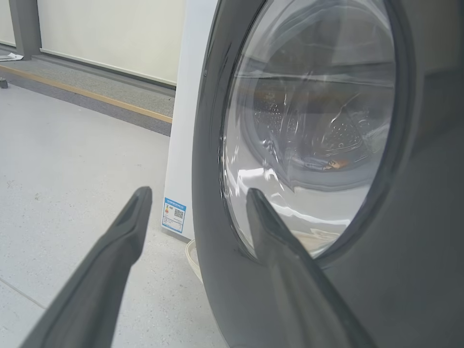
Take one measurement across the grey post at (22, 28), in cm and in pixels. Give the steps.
Real span ≈ 16.1 cm
Opposite edges: (13, 30), (39, 27)
Span in pixels = √((39 - 13)² + (30 - 27)²) = 26 px
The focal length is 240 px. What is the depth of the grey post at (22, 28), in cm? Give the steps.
Distance from the camera = focal length · real span / span in pixels = 240 · 16.1 / 26 = 148.6 cm
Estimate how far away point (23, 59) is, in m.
1.582
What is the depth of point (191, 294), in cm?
61.0
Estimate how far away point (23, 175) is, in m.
0.882
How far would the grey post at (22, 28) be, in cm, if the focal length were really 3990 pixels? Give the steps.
Distance from the camera = focal length · real span / span in pixels = 3990 · 16.1 / 26 = 2470.7 cm
